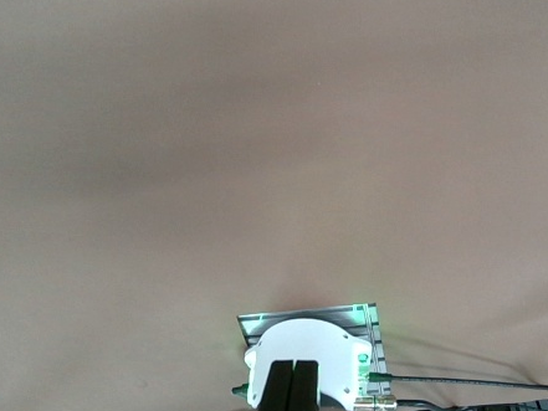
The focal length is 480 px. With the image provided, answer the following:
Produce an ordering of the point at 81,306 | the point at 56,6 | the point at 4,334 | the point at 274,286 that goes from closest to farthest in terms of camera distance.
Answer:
the point at 56,6 → the point at 274,286 → the point at 81,306 → the point at 4,334

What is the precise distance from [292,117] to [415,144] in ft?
0.436

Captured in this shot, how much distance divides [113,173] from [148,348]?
30.9 cm

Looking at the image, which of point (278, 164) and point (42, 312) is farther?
point (42, 312)

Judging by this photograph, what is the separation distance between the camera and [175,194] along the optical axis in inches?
22.60

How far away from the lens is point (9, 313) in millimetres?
733

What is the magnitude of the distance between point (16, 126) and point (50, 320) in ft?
1.044

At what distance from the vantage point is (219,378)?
0.773m

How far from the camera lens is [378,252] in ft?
1.929

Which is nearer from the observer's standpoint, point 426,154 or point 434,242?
point 426,154

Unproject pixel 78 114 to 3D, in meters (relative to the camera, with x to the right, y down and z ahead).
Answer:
(-0.204, -0.096, 0.530)

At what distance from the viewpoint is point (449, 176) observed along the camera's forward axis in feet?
1.690

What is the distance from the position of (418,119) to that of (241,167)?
0.648ft

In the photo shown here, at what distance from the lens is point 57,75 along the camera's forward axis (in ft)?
1.662

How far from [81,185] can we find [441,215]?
0.421 metres

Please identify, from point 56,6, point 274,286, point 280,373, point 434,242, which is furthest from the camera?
point 274,286

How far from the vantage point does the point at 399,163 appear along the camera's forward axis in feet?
1.686

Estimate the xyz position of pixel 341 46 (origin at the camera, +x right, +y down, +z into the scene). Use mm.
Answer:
(64, -150, 450)

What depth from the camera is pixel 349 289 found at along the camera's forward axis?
630 mm

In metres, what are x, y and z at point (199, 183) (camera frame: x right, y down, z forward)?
(-0.084, -0.026, 0.561)

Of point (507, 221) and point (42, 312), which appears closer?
point (507, 221)

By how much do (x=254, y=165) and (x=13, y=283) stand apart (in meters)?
0.398

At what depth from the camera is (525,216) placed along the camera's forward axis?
53.2cm
